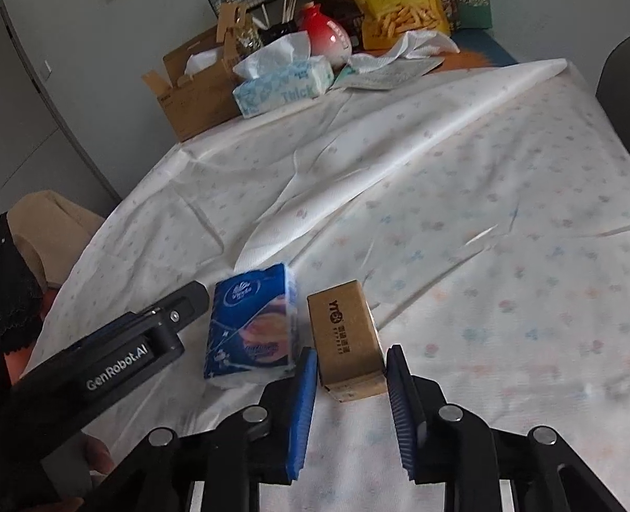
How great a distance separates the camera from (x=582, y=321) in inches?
4.63

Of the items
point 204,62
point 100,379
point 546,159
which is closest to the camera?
point 100,379

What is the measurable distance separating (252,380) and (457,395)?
10.5 centimetres

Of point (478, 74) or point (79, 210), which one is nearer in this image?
point (478, 74)

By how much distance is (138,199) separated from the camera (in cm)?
44.4

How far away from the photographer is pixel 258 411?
0.077 metres

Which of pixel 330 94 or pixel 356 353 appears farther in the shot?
pixel 330 94

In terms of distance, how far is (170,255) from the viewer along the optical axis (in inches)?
11.54

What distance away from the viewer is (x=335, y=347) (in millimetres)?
125

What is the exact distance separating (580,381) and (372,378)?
102 millimetres

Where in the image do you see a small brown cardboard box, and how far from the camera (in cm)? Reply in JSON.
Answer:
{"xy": [347, 339], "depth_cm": 12.6}

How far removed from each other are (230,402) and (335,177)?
18.6 centimetres

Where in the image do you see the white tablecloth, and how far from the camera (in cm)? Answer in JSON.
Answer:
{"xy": [504, 239], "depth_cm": 16.9}

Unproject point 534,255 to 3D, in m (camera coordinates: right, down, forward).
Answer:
(0.127, -0.002, 0.154)

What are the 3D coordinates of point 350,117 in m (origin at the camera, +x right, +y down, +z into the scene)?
(0.038, -0.161, 0.344)

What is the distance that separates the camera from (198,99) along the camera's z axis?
0.498 meters

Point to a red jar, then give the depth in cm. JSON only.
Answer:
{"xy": [323, 32], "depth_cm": 47.1}

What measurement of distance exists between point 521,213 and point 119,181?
1824 mm

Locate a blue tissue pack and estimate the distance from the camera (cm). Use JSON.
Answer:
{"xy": [251, 324], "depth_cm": 17.2}

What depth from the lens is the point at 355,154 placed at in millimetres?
270

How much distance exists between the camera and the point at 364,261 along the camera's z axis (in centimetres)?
19.9
